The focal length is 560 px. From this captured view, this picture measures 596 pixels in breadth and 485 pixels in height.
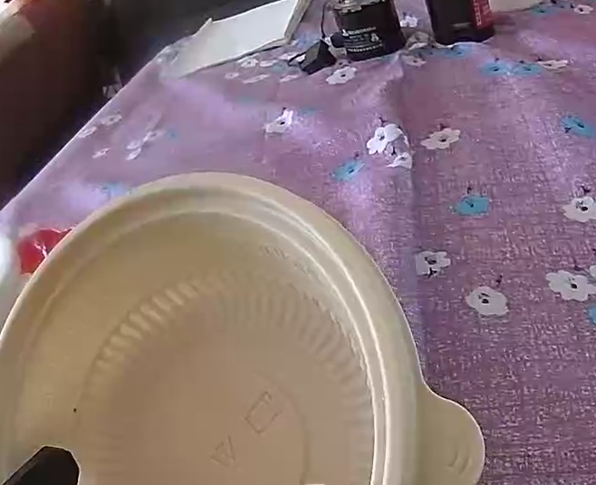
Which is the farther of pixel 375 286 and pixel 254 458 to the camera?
pixel 254 458

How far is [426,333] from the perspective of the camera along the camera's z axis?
23.7 centimetres

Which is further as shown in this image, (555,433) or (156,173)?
(156,173)

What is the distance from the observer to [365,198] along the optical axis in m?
0.317

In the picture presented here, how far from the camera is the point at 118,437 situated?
0.181 m

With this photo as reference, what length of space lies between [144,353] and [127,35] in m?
1.766

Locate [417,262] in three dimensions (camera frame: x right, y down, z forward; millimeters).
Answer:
(58, 9, 269)

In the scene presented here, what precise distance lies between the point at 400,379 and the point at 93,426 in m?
0.125

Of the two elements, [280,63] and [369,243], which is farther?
[280,63]

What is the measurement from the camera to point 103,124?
64.2cm

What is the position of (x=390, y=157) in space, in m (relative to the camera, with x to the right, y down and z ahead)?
(0.055, -0.053, 0.335)

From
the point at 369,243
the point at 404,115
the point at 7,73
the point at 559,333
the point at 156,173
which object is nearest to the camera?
the point at 559,333

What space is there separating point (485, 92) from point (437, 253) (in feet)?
0.562

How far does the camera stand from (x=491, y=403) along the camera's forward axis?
0.199 metres

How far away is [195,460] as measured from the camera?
17.1 cm

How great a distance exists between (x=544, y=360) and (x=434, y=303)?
6.0 cm

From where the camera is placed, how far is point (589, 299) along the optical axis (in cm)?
22.0

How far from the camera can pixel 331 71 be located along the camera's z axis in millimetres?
512

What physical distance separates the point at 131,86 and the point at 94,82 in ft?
3.934

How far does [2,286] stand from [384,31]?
0.400 metres

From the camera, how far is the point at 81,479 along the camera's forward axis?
6.79 inches

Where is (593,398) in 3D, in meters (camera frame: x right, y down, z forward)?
(0.112, 0.056, 0.183)

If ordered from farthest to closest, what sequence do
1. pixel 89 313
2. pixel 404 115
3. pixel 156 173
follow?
pixel 156 173, pixel 404 115, pixel 89 313
